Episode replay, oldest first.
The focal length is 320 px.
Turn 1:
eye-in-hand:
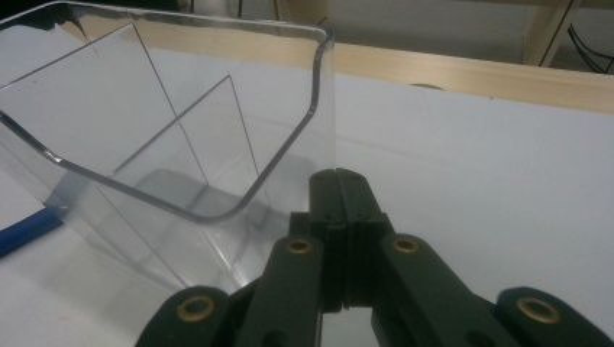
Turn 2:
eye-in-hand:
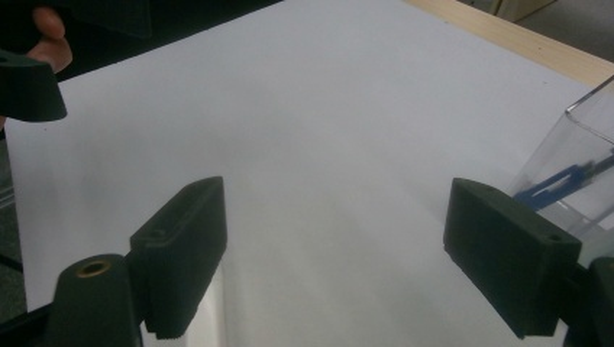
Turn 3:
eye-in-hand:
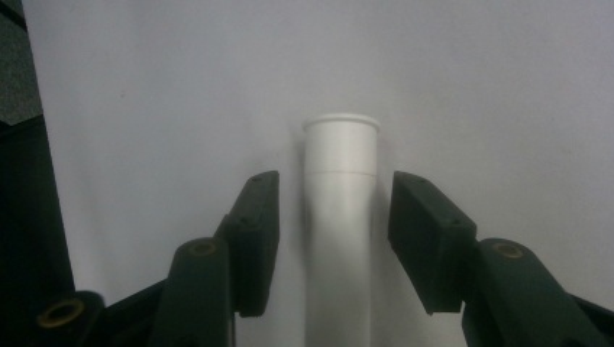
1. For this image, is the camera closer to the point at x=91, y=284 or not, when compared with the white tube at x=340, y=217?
No
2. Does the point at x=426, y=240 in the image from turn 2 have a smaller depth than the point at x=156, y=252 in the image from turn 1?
No
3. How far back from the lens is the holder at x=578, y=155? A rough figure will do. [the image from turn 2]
153 mm
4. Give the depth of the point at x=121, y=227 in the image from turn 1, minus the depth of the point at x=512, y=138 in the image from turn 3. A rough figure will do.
-22 mm
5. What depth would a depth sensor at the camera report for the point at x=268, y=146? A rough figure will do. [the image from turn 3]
126 mm
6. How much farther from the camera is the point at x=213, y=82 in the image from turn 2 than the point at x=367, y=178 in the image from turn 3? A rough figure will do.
256 mm
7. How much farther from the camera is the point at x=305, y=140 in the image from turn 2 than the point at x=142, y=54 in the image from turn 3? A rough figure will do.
154 mm
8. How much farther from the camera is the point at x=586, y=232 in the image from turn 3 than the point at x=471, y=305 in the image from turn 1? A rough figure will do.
63 mm
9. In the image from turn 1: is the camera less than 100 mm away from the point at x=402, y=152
No
